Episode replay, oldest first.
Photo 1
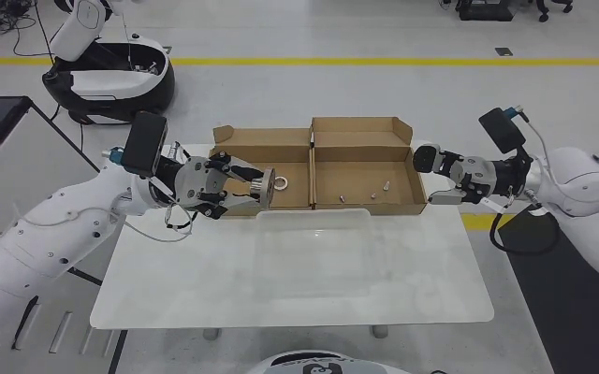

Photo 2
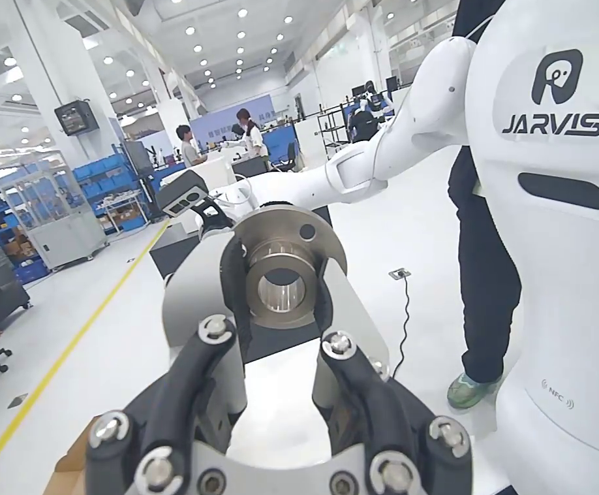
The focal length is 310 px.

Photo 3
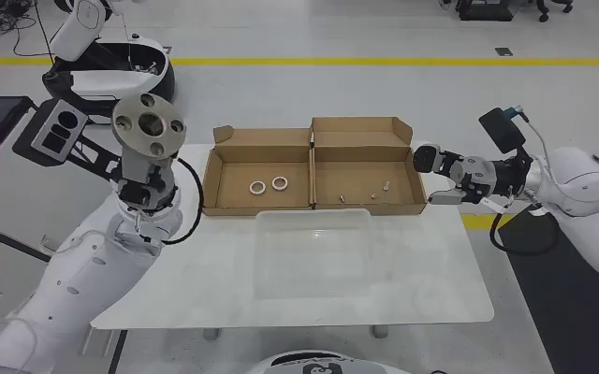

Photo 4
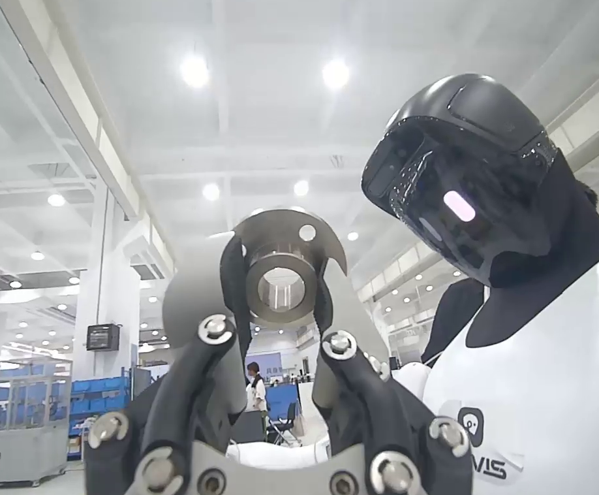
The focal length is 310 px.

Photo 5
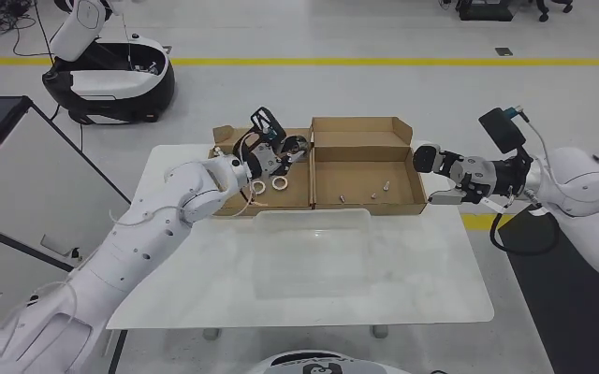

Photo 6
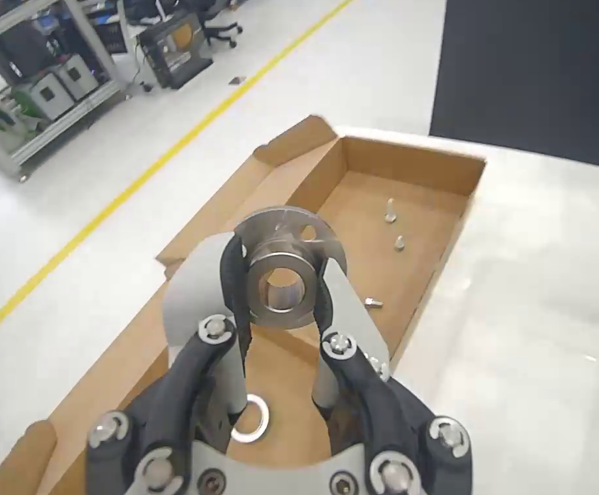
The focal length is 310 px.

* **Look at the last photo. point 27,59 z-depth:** 241 cm
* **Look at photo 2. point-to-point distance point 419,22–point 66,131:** 730 cm
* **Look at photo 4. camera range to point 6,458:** 381 cm
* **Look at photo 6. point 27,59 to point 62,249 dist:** 193 cm
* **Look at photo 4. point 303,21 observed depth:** 397 cm
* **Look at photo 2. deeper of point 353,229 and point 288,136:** point 288,136
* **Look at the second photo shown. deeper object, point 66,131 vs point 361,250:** point 66,131
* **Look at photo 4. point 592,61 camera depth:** 490 cm
